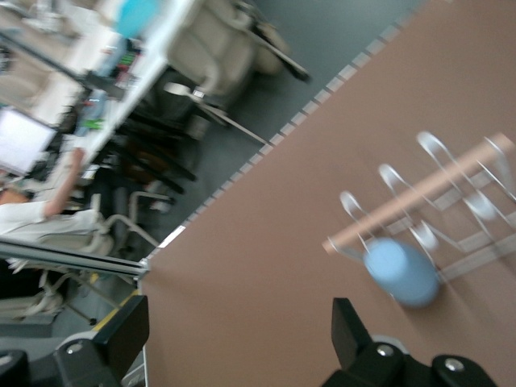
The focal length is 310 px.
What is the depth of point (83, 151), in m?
1.93
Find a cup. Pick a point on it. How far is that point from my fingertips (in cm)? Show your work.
Where the fingertips would meet: at (240, 315), depth ≈ 16.4 cm
Cup: at (401, 272), depth ≈ 38.3 cm
Forward = object depth − fingertip depth = 38.3 − 16.4 = 21.9 cm
Right of the fingertips ≈ 18.4 cm
Down from the fingertips ≈ 3.0 cm
Straight-line distance = √(forward² + right² + down²) = √(21.9² + 18.4² + 3.0²) = 28.8 cm
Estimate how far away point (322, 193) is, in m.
0.68
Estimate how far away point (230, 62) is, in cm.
157.7
